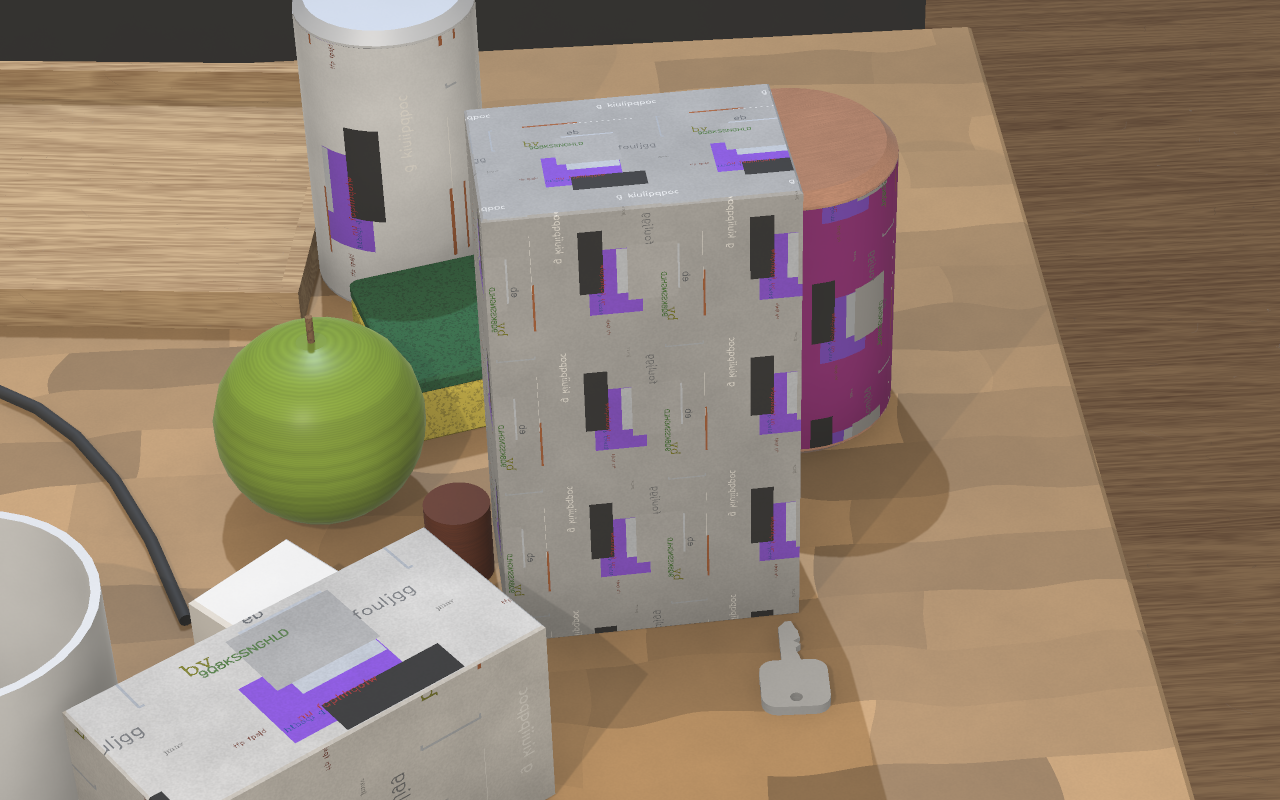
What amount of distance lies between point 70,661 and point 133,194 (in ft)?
1.22

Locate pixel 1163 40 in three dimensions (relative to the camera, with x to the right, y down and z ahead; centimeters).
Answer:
(54.3, -37.3, 310.2)

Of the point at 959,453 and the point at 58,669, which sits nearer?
the point at 58,669

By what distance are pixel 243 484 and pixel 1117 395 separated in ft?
5.60

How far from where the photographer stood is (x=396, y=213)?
1.10m

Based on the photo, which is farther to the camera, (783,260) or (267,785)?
(783,260)

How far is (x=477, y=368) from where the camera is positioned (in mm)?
1052

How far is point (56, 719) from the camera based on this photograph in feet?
2.82

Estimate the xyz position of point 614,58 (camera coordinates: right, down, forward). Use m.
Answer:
(-0.011, -0.145, 1.273)

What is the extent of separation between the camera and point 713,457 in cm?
94.1

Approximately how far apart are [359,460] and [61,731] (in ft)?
0.55

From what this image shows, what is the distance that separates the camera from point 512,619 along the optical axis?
881 mm

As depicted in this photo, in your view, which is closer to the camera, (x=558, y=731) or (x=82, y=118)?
(x=558, y=731)

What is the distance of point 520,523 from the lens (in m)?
0.95

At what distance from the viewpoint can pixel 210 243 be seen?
116.3cm

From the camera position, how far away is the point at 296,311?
1.11 m

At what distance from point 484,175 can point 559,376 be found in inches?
2.62
